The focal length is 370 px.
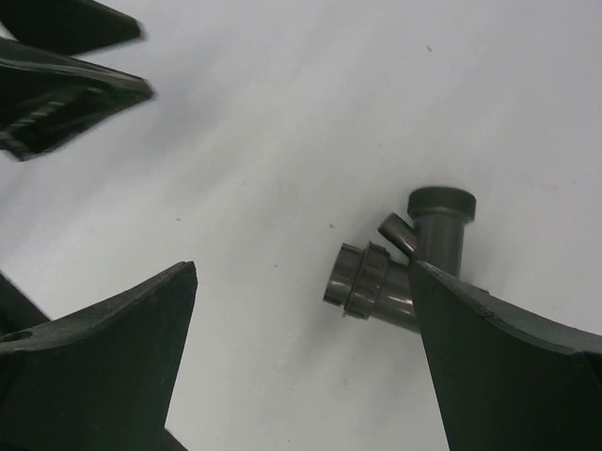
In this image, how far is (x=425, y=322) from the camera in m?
0.132

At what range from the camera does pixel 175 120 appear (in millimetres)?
431

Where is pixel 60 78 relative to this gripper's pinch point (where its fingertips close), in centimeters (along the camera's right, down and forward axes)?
(-13.0, -9.6, 5.2)

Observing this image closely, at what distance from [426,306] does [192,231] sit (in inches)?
12.17

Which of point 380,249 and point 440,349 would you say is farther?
point 380,249

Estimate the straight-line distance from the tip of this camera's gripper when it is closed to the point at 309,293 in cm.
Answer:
21.9

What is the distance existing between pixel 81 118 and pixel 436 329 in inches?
8.94

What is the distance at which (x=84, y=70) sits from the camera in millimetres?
212

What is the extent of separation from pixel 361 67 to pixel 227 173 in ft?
0.631

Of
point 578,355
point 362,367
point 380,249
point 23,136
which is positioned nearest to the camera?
point 578,355

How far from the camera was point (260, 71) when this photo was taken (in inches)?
16.96

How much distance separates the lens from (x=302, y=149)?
400mm

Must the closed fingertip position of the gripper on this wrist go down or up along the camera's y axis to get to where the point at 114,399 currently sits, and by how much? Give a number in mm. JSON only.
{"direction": "down", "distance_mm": 25}

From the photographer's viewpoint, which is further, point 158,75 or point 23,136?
point 158,75

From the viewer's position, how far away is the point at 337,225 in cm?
37.5

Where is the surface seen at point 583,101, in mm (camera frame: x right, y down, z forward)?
(291, -124, 373)

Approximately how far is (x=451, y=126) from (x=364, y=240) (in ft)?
0.500

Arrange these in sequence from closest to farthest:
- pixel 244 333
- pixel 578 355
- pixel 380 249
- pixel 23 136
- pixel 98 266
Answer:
pixel 578 355 < pixel 23 136 < pixel 380 249 < pixel 244 333 < pixel 98 266

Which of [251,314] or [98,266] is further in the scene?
[98,266]

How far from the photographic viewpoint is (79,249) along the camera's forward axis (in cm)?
40.5

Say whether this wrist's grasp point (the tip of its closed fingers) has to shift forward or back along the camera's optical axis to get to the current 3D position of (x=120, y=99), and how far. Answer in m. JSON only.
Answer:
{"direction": "forward", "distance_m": 0.079}

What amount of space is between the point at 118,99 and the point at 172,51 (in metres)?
0.272

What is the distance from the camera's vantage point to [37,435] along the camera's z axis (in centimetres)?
6.6

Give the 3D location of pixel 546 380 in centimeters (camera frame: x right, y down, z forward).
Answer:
(4.5, 2.9, 6.6)

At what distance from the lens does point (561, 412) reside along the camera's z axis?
0.064m

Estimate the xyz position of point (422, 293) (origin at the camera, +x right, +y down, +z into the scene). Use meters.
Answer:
(0.045, 0.026, 0.135)

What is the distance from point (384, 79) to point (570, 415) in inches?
15.68
